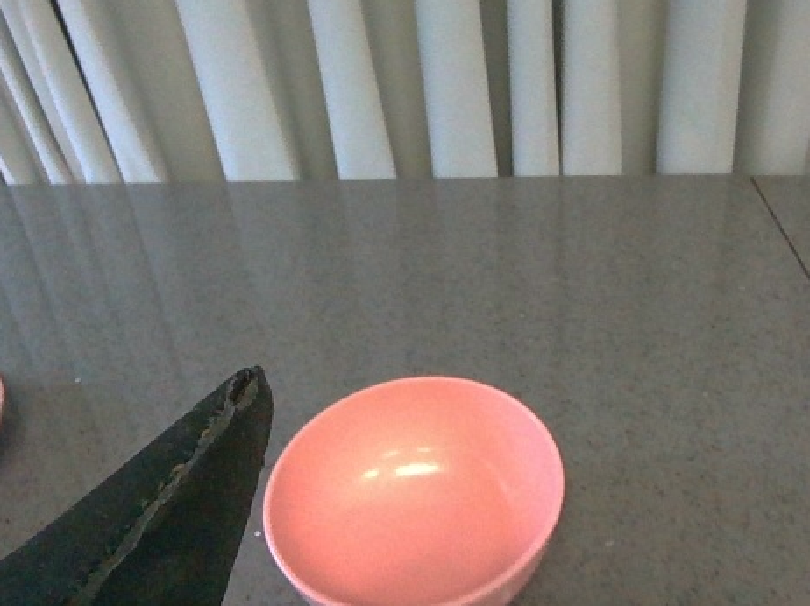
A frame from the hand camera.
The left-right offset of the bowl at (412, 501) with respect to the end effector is 0.04 metres to the left.
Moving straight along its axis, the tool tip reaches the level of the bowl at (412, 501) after 0.17 metres.
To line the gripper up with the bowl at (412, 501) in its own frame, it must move 0.24 metres down.
